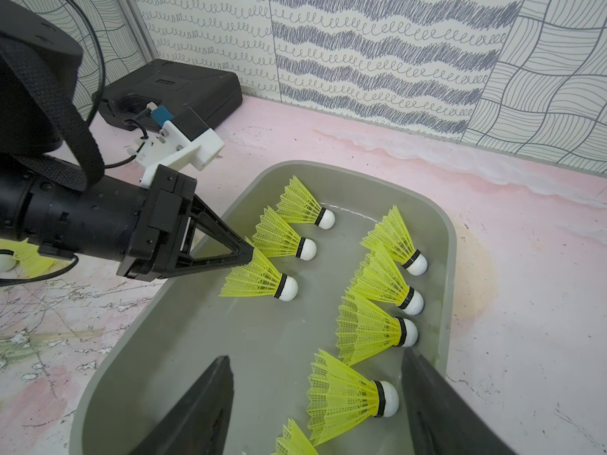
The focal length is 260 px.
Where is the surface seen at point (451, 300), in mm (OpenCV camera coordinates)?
(137, 63, 230)

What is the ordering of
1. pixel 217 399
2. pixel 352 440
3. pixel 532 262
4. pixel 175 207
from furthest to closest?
1. pixel 532 262
2. pixel 352 440
3. pixel 175 207
4. pixel 217 399

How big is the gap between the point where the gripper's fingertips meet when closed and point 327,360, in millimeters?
133

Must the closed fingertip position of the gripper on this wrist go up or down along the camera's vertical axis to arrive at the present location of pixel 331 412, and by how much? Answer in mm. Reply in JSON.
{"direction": "down", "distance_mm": 81}

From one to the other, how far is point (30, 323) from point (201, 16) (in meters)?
0.61

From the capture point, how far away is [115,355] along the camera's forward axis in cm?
22.2

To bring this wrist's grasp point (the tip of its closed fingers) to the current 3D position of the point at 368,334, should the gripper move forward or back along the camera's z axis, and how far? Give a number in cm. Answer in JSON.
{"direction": "forward", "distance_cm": 13.5}

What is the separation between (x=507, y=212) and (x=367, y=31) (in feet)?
1.20

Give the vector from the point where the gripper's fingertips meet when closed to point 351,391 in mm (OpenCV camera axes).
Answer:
(34, 75, 112)

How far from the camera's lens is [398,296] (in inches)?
10.68

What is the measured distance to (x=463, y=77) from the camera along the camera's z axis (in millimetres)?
422

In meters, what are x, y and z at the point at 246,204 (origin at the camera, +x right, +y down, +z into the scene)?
(-0.072, -0.027, 0.329)

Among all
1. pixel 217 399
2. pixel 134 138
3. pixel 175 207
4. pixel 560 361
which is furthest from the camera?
pixel 134 138

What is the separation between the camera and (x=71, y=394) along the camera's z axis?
10.46 inches

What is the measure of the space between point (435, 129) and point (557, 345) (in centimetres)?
38.8

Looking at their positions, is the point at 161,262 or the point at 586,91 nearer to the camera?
the point at 161,262

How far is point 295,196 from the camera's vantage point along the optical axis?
13.10 inches

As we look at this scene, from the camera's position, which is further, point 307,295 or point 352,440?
point 307,295

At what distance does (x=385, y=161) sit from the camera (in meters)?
0.45

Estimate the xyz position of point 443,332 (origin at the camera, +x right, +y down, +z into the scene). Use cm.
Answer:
(12.1, 8.4, 21.4)

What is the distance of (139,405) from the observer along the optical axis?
244 millimetres

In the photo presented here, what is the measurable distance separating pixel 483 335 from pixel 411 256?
0.352 ft

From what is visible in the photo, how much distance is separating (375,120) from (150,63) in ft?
1.72

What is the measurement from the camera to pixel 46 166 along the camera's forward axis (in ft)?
0.52

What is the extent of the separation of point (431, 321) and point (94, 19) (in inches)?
33.95

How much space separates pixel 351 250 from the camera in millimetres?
338

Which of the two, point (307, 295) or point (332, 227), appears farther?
point (332, 227)
